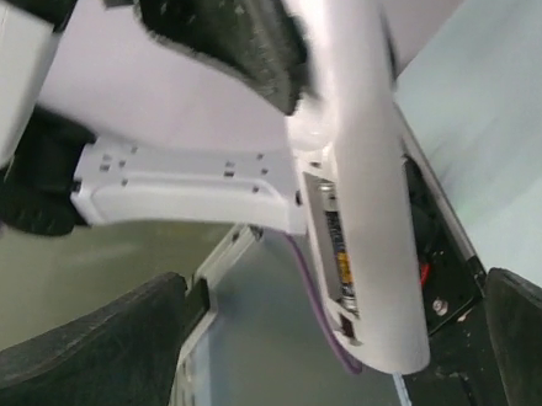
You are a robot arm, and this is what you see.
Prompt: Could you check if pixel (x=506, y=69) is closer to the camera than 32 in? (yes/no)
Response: yes

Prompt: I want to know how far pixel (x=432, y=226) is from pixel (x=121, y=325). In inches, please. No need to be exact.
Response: approx. 17 in

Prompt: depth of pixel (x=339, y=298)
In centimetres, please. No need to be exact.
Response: approx. 16 cm

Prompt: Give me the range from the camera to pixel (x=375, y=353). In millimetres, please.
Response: approx. 155 mm

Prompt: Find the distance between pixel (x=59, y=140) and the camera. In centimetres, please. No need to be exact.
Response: approx. 46 cm

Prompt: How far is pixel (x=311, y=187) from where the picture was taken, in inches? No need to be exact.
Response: approx. 6 in

